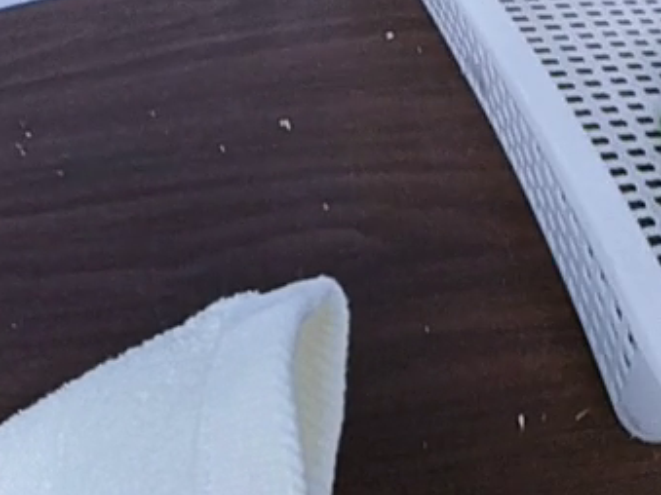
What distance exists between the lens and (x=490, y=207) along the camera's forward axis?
27.9 centimetres

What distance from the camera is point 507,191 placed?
0.284 metres

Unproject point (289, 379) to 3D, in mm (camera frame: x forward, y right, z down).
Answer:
(94, -6, 19)

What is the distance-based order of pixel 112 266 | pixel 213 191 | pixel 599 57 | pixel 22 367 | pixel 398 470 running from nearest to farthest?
pixel 398 470 < pixel 22 367 < pixel 112 266 < pixel 213 191 < pixel 599 57

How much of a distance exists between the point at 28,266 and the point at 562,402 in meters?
0.228

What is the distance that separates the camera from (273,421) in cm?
9.1

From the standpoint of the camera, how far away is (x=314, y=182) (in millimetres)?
290

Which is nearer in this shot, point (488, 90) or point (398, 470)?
point (398, 470)

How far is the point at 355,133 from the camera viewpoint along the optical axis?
1.006 feet

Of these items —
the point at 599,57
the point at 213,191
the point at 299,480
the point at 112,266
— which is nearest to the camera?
the point at 299,480

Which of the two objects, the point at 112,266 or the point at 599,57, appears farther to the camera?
the point at 599,57

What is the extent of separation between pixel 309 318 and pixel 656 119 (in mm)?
276

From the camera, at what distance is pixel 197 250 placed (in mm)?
272

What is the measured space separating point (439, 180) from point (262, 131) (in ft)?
0.284

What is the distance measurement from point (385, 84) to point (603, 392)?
0.181 meters

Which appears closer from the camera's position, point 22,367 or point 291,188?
point 22,367

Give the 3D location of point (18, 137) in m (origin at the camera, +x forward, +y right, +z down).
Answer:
(0.321, -0.163, -0.062)

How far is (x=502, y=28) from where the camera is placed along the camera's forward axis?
19.0cm

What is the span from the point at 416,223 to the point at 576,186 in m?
0.125

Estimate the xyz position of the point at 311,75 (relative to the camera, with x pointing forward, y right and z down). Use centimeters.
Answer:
(33.2, -0.9, -8.8)

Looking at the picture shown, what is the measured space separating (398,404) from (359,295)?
4.7 cm

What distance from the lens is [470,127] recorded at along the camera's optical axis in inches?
12.06

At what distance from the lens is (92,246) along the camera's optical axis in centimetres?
27.6
